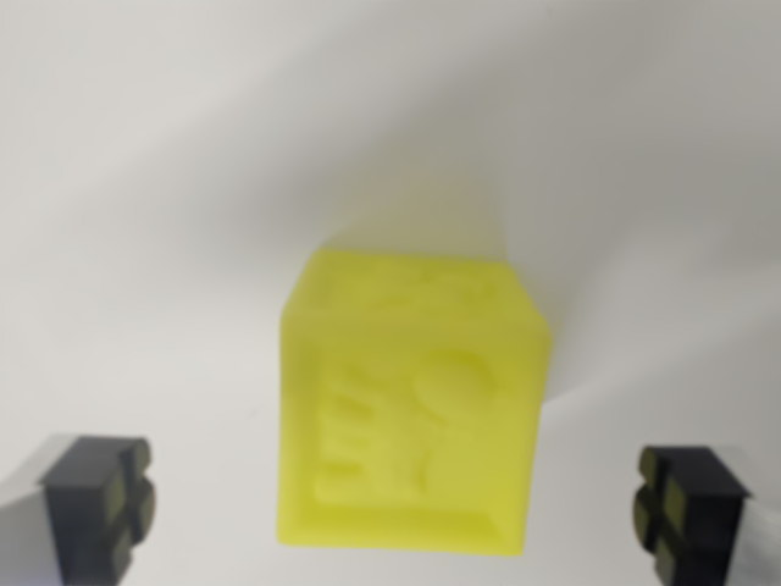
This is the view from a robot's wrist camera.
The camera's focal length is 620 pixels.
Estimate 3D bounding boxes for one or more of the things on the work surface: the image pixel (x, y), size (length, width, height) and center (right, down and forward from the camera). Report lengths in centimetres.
yellow cube: [413, 387]; [5.5, 5.3, 5.4]; [0.4, 2.2, 15.0] cm

